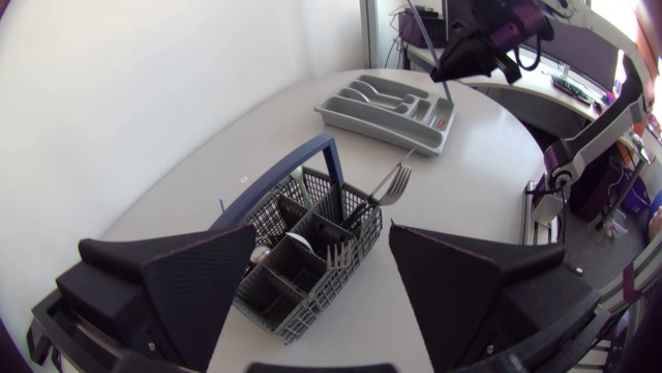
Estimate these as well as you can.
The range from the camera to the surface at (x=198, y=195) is 532 mm.
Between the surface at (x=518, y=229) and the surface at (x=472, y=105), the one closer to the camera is the surface at (x=518, y=229).
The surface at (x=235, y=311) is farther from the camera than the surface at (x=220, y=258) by 243 mm.
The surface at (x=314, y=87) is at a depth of 878 mm.
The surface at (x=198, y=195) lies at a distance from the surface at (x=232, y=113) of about 353 mm.
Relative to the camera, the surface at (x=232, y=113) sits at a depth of 769 mm.
